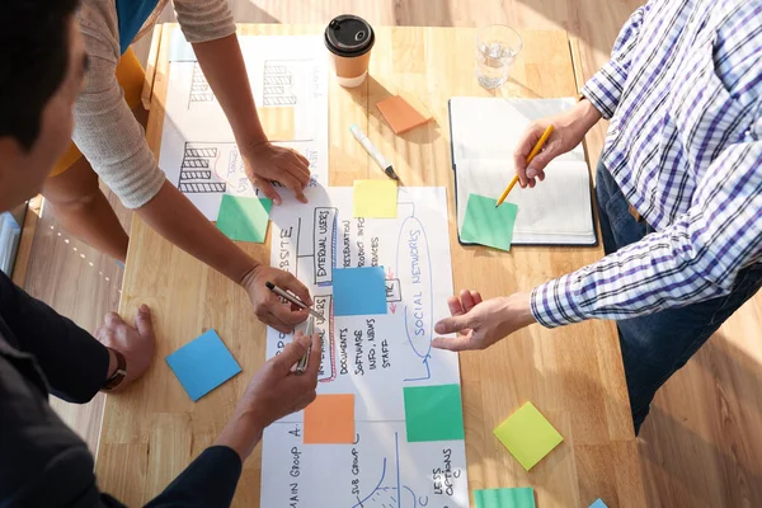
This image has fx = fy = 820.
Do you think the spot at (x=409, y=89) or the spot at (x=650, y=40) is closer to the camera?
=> the spot at (x=650, y=40)
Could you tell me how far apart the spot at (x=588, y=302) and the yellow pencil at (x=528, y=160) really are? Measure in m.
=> 0.260m
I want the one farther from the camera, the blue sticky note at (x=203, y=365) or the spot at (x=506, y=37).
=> the spot at (x=506, y=37)
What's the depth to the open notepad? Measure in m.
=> 1.242m
